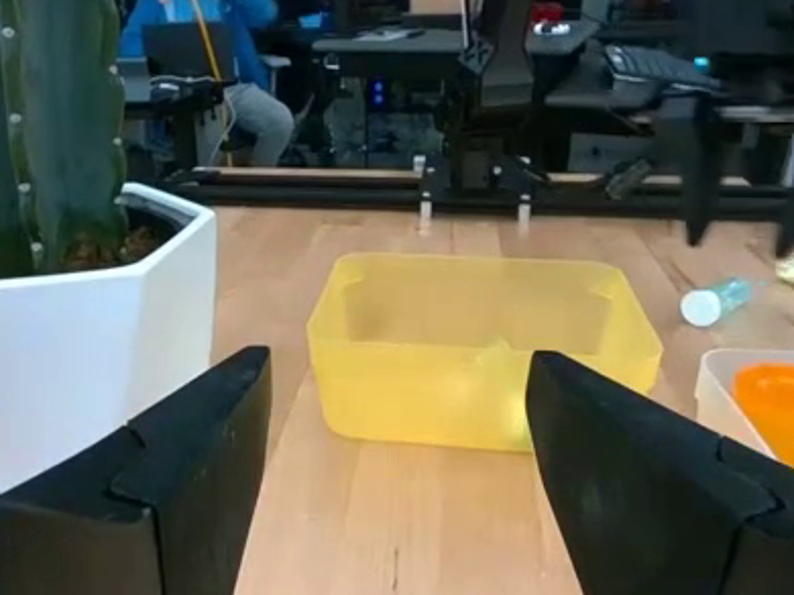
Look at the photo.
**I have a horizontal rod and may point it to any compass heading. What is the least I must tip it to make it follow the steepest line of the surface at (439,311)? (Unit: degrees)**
82°

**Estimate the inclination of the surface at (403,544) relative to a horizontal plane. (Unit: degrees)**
0°

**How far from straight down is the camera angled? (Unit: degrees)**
64°

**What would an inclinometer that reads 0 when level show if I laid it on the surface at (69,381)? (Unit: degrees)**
86°

